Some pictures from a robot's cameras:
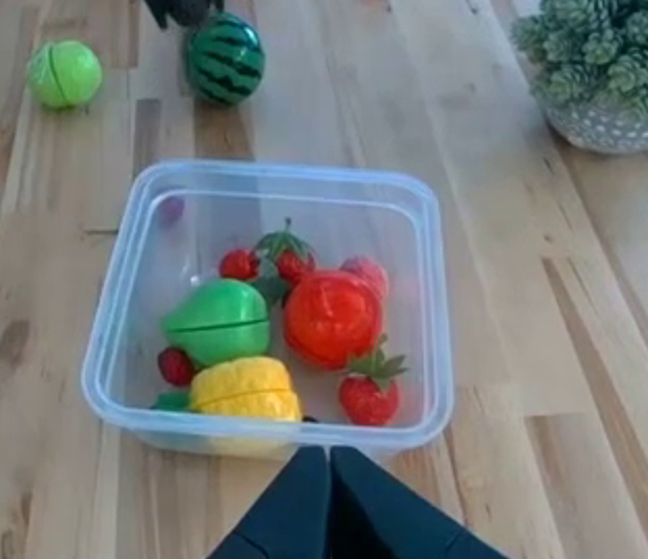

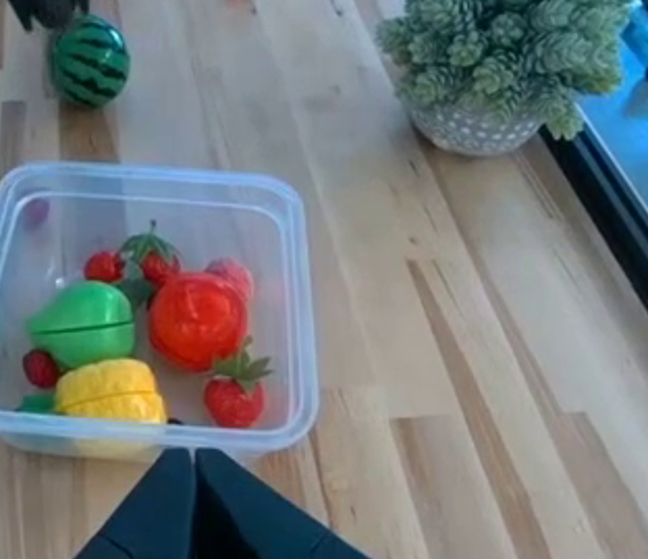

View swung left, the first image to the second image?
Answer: No.
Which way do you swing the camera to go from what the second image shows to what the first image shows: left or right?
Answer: Left.
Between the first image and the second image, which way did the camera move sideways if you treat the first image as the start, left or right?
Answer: Right.
